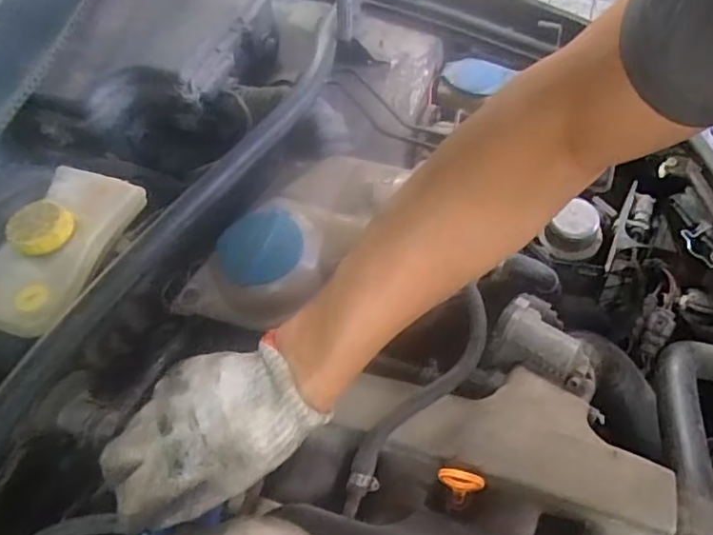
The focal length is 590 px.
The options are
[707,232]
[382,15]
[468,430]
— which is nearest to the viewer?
[468,430]

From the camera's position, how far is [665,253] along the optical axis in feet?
2.474

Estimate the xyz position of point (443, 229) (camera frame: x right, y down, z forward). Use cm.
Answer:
(5.5, -2.4, 36.7)

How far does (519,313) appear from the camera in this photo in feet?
1.850

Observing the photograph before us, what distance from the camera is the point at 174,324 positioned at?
25.00 inches

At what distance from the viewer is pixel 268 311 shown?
1.801 ft

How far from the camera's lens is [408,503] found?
50.8 cm

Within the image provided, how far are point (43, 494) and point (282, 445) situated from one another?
0.929 ft

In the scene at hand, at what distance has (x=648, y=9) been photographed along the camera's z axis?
0.271 metres

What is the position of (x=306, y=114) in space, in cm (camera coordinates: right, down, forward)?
(-5.0, -16.3, 63.2)

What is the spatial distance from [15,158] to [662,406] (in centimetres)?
74.3

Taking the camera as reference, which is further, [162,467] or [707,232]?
[707,232]

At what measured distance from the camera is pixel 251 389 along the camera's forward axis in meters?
0.401

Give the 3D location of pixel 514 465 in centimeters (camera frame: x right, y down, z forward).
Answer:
(13.2, 16.3, 48.1)

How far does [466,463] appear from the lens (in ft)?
1.598

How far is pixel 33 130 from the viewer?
0.703 meters

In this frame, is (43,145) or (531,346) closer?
(531,346)

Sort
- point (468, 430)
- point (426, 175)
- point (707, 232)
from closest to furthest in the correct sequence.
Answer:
point (426, 175) < point (468, 430) < point (707, 232)

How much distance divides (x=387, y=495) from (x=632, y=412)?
299 millimetres

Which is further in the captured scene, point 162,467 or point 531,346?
point 531,346

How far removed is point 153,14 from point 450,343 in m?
0.534

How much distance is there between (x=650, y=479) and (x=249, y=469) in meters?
0.311

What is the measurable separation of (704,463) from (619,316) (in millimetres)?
293
